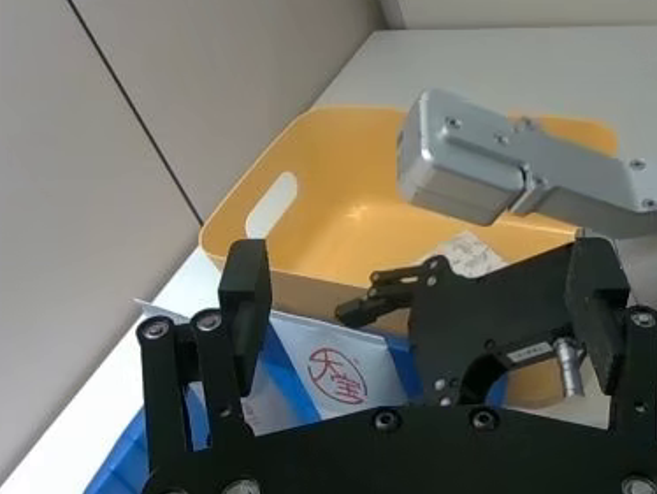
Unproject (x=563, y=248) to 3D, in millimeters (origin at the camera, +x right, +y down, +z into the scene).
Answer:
(107, 1, 307)

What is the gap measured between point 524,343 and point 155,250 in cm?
45.0

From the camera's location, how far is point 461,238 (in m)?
0.64

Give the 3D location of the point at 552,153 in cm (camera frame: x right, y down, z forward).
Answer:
(8.1, -3.3, 24.0)

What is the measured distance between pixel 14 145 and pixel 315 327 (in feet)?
0.96

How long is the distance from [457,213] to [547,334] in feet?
0.28

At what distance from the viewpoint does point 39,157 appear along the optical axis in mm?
547

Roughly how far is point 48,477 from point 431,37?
0.68m

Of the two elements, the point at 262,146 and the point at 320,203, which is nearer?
the point at 320,203

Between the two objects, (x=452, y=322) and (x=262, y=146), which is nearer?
(x=452, y=322)

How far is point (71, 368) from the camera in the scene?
610 mm

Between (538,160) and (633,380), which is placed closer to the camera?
(633,380)

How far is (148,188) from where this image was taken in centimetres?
65.2

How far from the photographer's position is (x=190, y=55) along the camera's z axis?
0.67 m

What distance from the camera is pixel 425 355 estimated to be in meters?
0.33

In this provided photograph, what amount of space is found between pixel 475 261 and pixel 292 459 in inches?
20.17

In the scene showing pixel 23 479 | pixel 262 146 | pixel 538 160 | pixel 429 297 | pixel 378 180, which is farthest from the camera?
pixel 262 146

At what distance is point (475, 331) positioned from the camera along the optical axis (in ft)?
1.04

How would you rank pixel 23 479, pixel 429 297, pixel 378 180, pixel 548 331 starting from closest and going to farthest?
pixel 548 331, pixel 429 297, pixel 23 479, pixel 378 180

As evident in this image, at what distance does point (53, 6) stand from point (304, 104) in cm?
38.0

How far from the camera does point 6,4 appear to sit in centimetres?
49.4

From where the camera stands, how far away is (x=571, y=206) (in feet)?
0.77

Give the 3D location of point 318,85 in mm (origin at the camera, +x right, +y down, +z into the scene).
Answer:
(-12, -209, 882)
